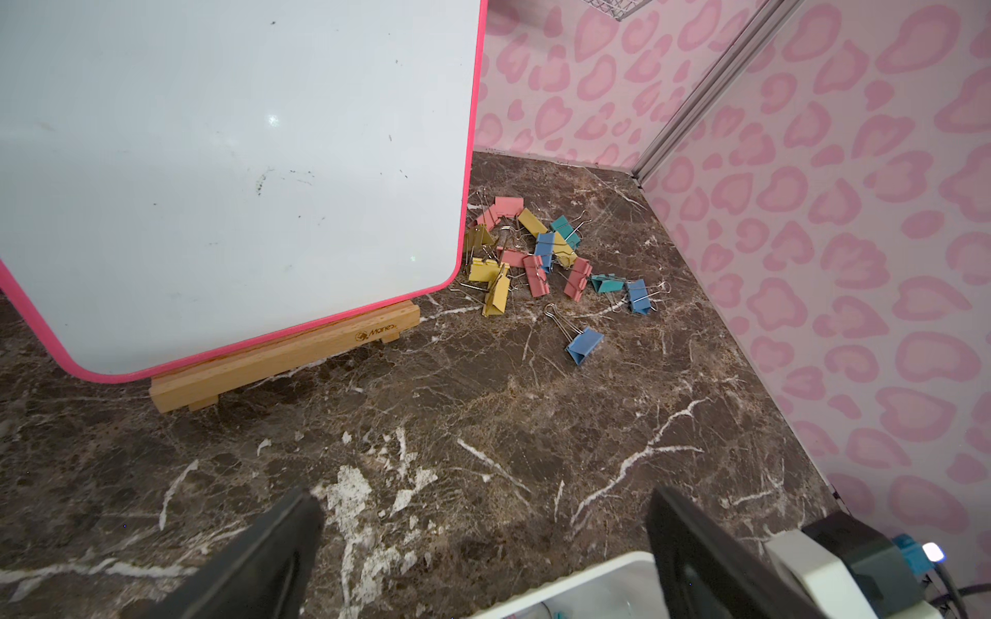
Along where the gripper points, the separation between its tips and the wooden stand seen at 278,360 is 15 cm.
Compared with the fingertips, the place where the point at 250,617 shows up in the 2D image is lower.
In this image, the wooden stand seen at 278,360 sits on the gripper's left.
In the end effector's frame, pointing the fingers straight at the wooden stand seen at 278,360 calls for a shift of 15 cm left and 6 cm down.
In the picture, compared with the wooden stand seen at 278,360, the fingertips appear lower.
